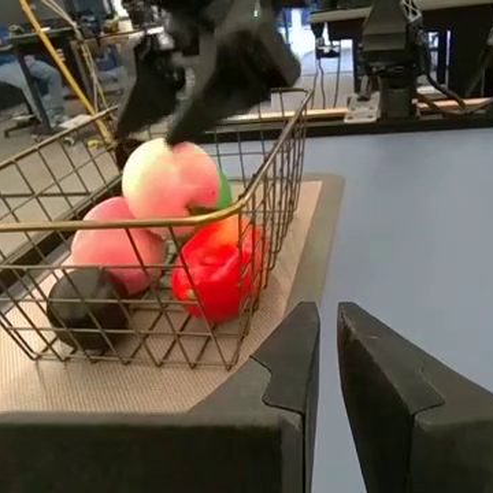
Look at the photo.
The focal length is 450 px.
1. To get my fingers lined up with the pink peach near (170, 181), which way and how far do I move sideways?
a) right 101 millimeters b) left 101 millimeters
b
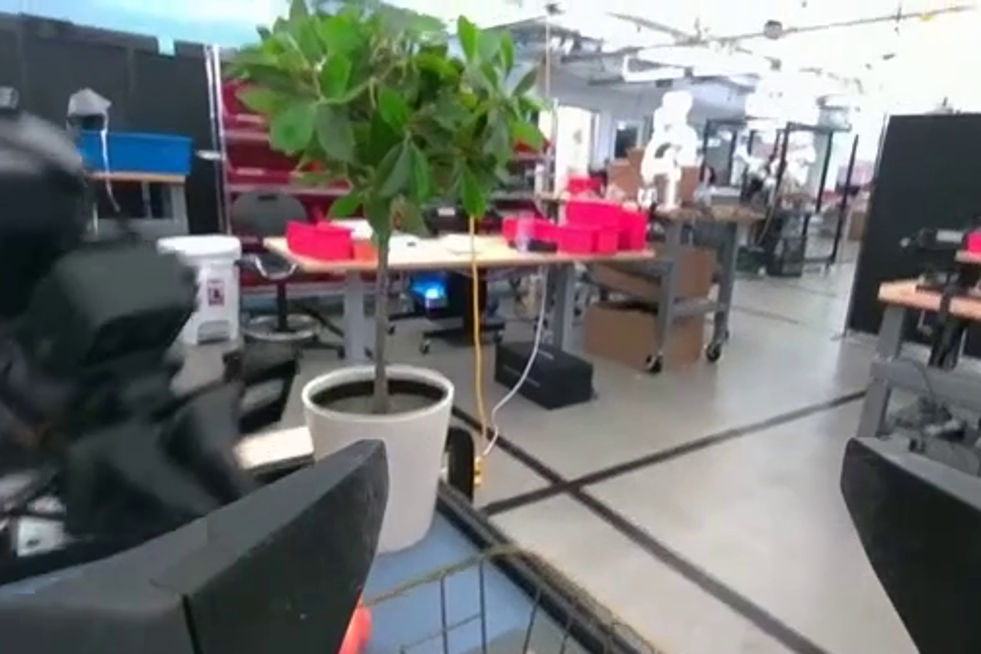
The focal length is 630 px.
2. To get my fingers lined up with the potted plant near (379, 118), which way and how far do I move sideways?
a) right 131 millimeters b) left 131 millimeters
b
